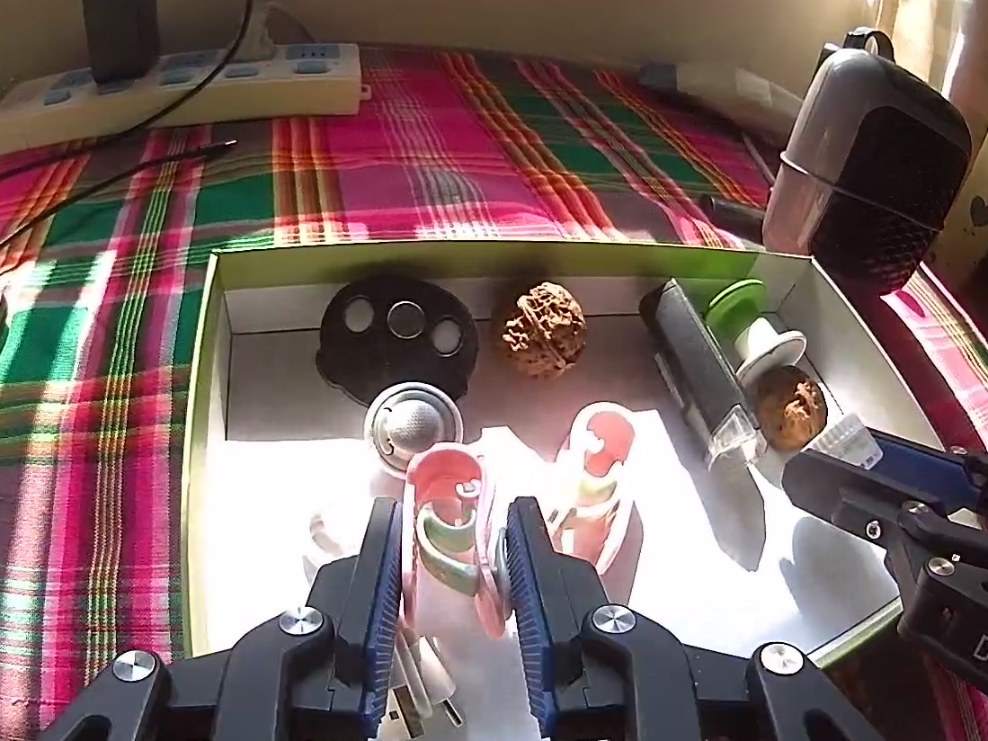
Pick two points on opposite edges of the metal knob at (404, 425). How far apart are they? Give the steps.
Actual size: about 2.4 cm
Endpoints: (372, 445), (450, 398)
Size in pixels = sqrt((450 - 372)^2 + (445 - 398)^2) = 91 px
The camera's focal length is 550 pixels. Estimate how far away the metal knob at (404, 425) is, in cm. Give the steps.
Depth = focal length * actual size / size in pixels = 550 * 2.4 / 91 = 14.5 cm
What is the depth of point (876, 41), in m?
0.21
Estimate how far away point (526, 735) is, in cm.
11.0
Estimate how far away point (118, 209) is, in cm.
21.7
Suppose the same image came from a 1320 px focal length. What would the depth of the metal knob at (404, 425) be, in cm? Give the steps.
Depth = focal length * actual size / size in pixels = 1320 * 2.4 / 91 = 34.8 cm
